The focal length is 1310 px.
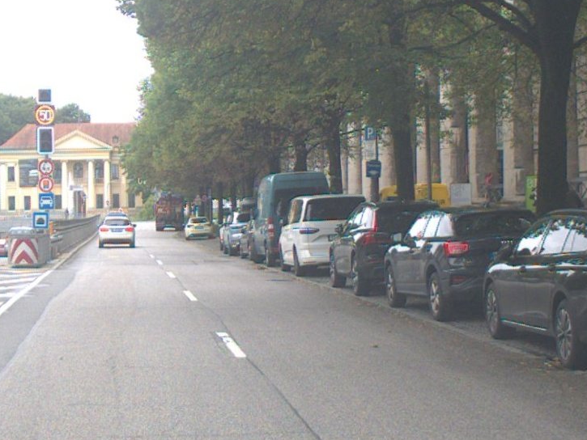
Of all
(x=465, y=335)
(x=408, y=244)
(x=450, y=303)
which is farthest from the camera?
(x=408, y=244)

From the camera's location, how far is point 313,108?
40.4 m

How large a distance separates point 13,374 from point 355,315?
28.4 feet

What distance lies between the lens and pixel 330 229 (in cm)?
3142

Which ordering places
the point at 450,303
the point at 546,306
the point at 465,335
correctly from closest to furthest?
the point at 546,306
the point at 465,335
the point at 450,303

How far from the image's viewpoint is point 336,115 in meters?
44.1

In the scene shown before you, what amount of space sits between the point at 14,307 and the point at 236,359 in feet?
27.6

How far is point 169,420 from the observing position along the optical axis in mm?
9698

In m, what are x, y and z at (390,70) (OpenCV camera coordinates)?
(2.17, -3.21, 29.77)

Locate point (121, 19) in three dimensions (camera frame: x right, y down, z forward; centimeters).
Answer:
(-276, -308, 2078)

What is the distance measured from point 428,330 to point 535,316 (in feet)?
11.5

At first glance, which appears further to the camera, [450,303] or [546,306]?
[450,303]

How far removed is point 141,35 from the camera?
71.0 ft

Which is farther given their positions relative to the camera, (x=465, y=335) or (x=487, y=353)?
(x=465, y=335)

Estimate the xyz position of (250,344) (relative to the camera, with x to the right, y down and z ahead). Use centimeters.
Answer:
(-52, 142, 1571)

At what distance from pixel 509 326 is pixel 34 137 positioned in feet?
113

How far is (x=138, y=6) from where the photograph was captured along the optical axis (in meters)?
20.9

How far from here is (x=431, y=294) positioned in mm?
19016

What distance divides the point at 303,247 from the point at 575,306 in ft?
62.5

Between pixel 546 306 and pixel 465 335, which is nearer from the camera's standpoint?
pixel 546 306

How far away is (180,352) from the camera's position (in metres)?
14.7

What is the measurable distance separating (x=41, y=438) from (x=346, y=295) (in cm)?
1690

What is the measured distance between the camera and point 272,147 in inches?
2531
